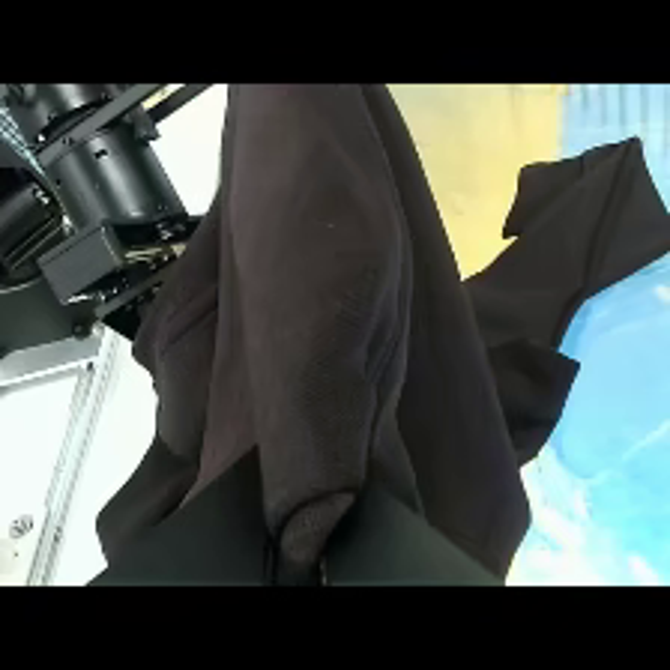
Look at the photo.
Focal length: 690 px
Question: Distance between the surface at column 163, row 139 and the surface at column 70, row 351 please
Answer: 522 mm

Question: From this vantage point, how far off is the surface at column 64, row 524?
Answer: 555 mm

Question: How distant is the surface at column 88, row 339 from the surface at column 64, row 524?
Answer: 223 mm

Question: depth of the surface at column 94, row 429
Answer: 630 mm

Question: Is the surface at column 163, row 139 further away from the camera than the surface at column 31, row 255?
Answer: Yep

